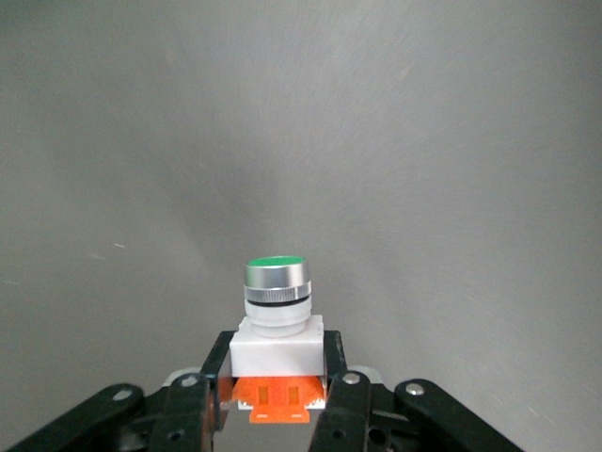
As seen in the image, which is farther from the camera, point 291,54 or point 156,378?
point 156,378

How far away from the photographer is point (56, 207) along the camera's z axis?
0.250m

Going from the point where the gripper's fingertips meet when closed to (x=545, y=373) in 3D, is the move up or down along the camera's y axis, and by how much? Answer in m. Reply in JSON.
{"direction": "down", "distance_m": 0.034}

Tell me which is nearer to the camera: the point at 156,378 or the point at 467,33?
the point at 467,33

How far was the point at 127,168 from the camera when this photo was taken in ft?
0.800

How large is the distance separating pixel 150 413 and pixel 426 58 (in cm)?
23.3

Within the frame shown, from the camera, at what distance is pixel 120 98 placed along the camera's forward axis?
9.39 inches

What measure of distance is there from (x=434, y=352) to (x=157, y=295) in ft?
0.637

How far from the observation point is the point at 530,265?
23.5 cm

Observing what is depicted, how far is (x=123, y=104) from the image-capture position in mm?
239

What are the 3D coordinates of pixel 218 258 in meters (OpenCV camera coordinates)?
(-0.058, 0.019, 0.247)

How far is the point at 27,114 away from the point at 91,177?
59mm

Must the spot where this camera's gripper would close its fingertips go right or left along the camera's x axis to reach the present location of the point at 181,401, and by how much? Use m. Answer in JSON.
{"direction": "left", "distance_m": 0.025}

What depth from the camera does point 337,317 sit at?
24.8cm

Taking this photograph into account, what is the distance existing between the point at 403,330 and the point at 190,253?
0.153m

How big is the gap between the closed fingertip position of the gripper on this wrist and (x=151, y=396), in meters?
0.062

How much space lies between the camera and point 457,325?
243 millimetres

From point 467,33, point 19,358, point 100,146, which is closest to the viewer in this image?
point 467,33

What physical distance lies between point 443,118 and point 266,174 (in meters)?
0.118

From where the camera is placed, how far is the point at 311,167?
236 millimetres

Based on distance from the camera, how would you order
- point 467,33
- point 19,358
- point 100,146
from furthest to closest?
point 19,358
point 100,146
point 467,33

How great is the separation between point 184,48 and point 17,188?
15.1 cm

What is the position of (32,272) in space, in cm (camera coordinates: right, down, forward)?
(-19.3, 3.0, 25.7)

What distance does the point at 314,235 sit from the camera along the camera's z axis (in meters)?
0.242

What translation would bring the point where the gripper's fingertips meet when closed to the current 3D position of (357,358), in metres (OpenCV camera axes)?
(0.047, 0.026, 0.086)

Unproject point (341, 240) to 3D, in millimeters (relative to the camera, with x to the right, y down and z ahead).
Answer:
(25, 7, 241)
